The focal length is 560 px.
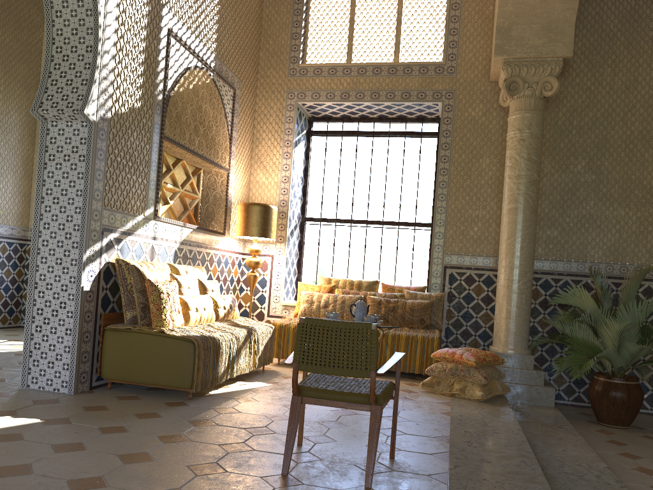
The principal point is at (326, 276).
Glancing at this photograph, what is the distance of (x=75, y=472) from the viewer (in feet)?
13.2

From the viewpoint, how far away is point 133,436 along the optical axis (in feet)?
16.4

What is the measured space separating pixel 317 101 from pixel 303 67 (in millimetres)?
747

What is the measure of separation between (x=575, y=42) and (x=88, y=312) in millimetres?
9172

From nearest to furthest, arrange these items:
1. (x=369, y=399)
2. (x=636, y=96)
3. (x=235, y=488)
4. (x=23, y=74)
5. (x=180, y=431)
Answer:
(x=235, y=488)
(x=369, y=399)
(x=180, y=431)
(x=636, y=96)
(x=23, y=74)

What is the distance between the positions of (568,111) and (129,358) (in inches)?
329

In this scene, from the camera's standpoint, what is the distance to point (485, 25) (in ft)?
34.0

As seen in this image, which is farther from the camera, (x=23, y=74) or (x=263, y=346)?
(x=23, y=74)

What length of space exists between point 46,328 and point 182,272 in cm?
219

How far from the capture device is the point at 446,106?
1047cm

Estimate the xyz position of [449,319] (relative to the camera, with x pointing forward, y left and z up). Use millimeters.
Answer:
(10369, -2254, -797)

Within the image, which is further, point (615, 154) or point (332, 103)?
point (332, 103)

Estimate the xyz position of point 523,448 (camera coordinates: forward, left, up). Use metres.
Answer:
(5.54, -1.94, -1.69)

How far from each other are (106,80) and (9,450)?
4265 millimetres

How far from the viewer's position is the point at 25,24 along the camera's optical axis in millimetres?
11947

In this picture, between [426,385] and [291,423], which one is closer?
[291,423]

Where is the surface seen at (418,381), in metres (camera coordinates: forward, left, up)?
(9.10, -1.48, -1.69)

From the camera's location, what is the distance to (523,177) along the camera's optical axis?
9.26m

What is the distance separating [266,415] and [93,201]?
124 inches

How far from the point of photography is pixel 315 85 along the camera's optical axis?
1103 centimetres

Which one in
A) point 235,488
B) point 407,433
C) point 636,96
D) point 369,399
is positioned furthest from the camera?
point 636,96

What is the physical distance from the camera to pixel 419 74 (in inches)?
417

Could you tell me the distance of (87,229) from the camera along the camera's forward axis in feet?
21.0
